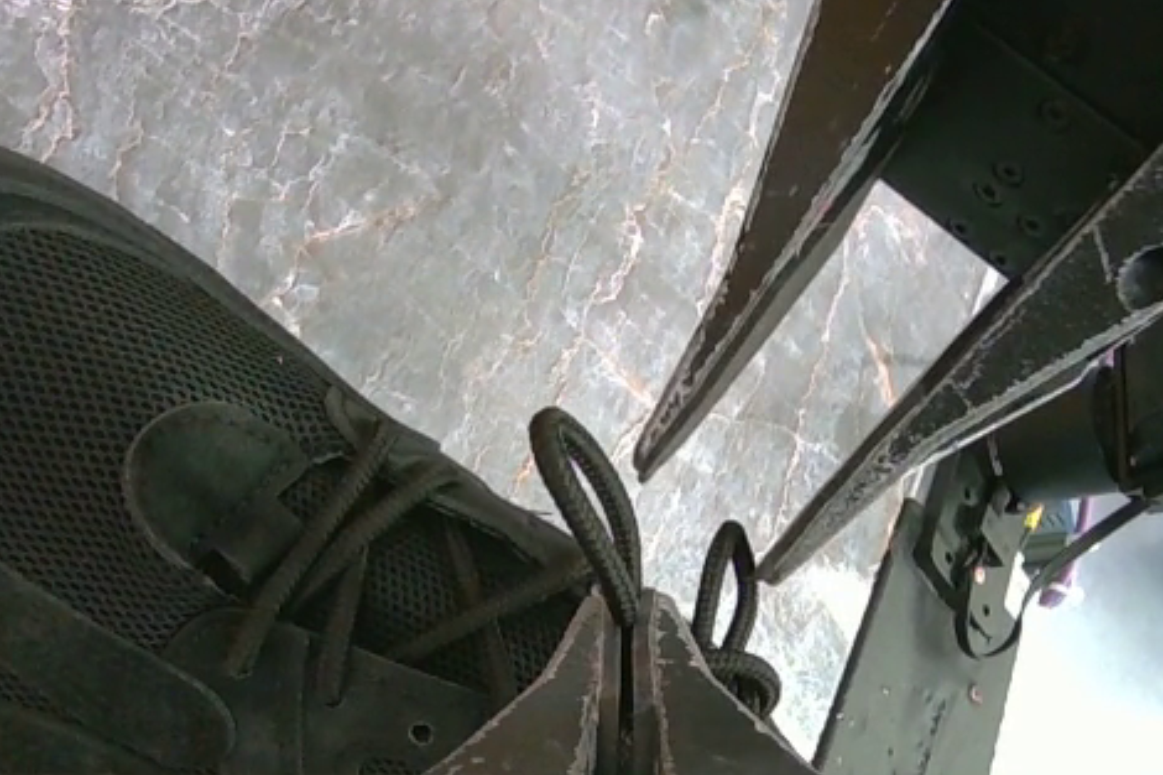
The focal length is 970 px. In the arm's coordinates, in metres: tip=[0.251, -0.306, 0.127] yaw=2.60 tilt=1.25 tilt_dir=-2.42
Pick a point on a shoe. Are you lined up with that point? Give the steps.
Shoe: pixel (139, 548)
Going straight down, the gripper lands at: (533, 631)
Error right in the picture: about -0.059 m
Error up in the picture: about 0.010 m
Picture right, in the arm's axes = (cos(yaw), sin(yaw)) = (cos(2.60), sin(2.60)) = (-0.857, 0.516)
Picture up, in the arm's axes = (-sin(yaw), cos(yaw)) = (-0.516, -0.857)
Move = error right * picture right + error up * picture up = -0.059 * (-0.857, 0.516) + 0.010 * (-0.516, -0.857) = (0.045, -0.039) m
New position = tip + move = (0.251, -0.306) + (0.045, -0.039) = (0.296, -0.345) m
Distance to move = sqrt(0.045^2 + (-0.039)^2) = 0.060 m
Lined up (within 0.02 m)? 0.060 >= 0.02, so no
